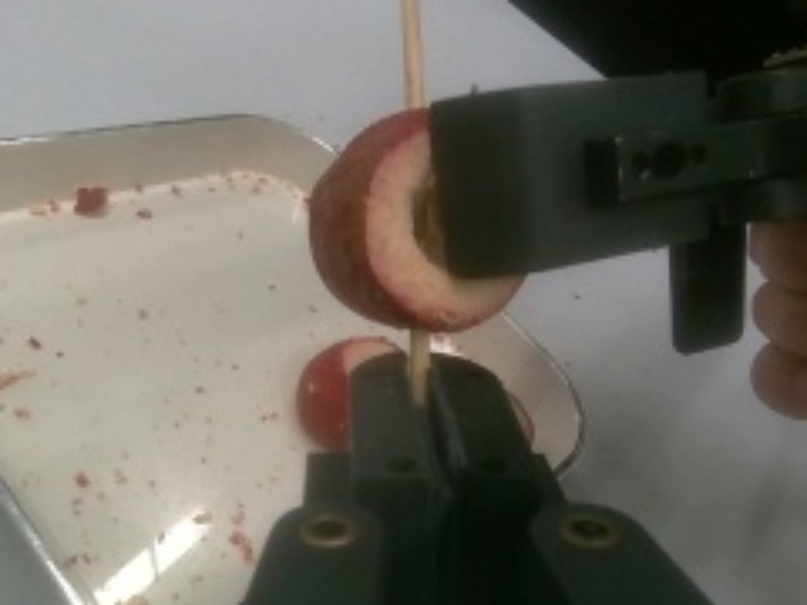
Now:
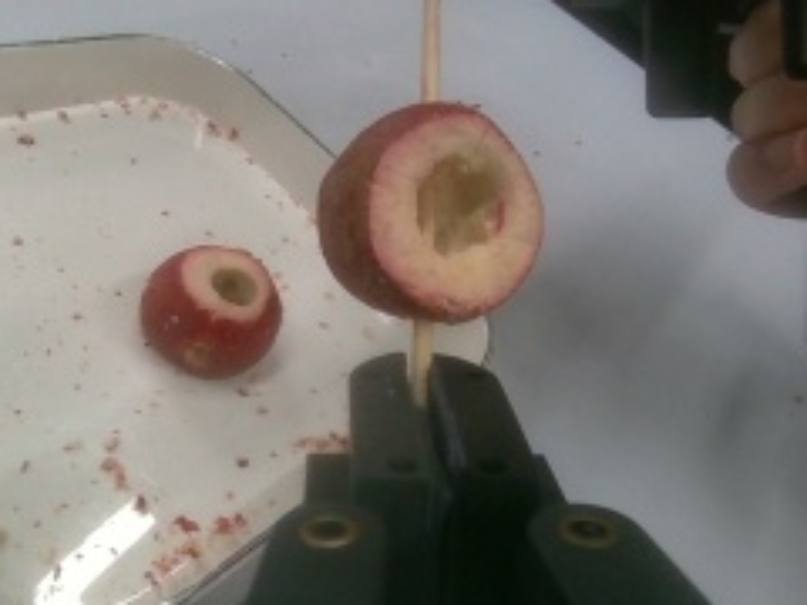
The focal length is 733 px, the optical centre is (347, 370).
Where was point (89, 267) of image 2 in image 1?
[207, 340]
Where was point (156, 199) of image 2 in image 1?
[263, 274]
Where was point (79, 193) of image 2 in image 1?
[194, 267]
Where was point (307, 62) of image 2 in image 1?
hidden
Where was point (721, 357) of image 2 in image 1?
[784, 439]
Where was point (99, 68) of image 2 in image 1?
[210, 146]
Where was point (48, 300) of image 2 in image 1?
[173, 373]
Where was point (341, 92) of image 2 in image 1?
hidden
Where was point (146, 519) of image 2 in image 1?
hidden
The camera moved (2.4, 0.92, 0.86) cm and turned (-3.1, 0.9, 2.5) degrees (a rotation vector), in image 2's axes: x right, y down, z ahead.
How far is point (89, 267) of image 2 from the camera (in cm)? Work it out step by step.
In image 1: (207, 340)
Lens distortion: small
Without the rotation = (207, 340) rotated by (3.1, -0.9, -2.5) degrees = (192, 306)
Disparity in x = 192 - 89 = 103 px
Pixels from centre = 192 - 347 = -155 px
Depth = (focal length * move right - pixels from centre * move ahead) / disparity = (733 * 2.4 - (-155) * 0.86) / 103 = (1759.2 - (-133.3)) / 103 = 1892.5 / 103 = 18.4 cm
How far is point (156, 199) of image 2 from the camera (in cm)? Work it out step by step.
In image 1: (263, 274)
Lens distortion: small
Without the rotation = (263, 274) rotated by (3.1, -0.9, -2.5) degrees = (246, 237)
Disparity in x = 246 - 156 = 90 px
Pixels from centre = 246 - 347 = -101 px
Depth = (focal length * move right - pixels from centre * move ahead) / disparity = (733 * 2.4 - (-101) * 0.86) / 90 = (1759.2 - (-86.86)) / 90 = 1846.06 / 90 = 20.5 cm
